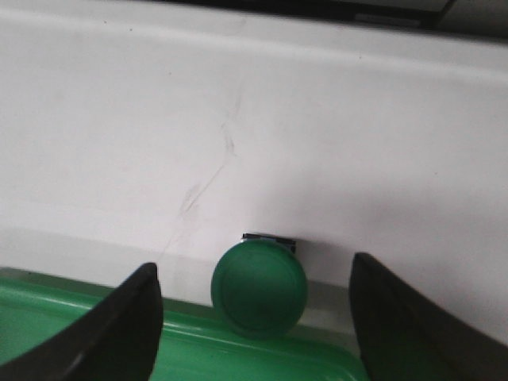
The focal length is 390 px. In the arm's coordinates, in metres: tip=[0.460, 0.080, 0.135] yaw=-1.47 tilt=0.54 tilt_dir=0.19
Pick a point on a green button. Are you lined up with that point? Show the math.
Green button: pixel (258, 281)
Going straight down, the gripper lands at: (266, 279)
Offset right in the picture ≈ -0.003 m
Offset up in the picture ≈ -0.001 m
Picture right, in the arm's axes = (cos(yaw), sin(yaw)) = (cos(-1.47), sin(-1.47)) = (0.101, -0.995)
Picture up, in the arm's axes = (-sin(yaw), cos(yaw)) = (0.995, 0.101)
Move = offset right × picture right + offset up × picture up = -0.003 × (0.101, -0.995) + (-0.001) × (0.995, 0.101) = (-0.001, 0.003) m
Target = tip + move = (0.460, 0.080) + (-0.001, 0.003) = (0.459, 0.083) m
Distance to move = √((-0.001)² + 0.003²) = 0.003 m
Lined up (within 0.02 m)? 0.003 < 0.02, so yes
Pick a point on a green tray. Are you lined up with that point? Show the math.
Green tray: pixel (198, 348)
Going straight down, the gripper lands at: (266, 279)
Offset right in the picture ≈ -0.042 m
Offset up in the picture ≈ -0.042 m
Picture right, in the arm's axes = (cos(yaw), sin(yaw)) = (cos(-1.47), sin(-1.47)) = (0.101, -0.995)
Picture up, in the arm's axes = (-sin(yaw), cos(yaw)) = (0.995, 0.101)
Move = offset right × picture right + offset up × picture up = -0.042 × (0.101, -0.995) + (-0.042) × (0.995, 0.101) = (-0.046, 0.038) m
Target = tip + move = (0.460, 0.080) + (-0.046, 0.038) = (0.414, 0.118) m
Distance to move = √((-0.046)² + 0.038²) = 0.060 m
Lined up (within 0.02 m)? 0.060 ≥ 0.02, so no
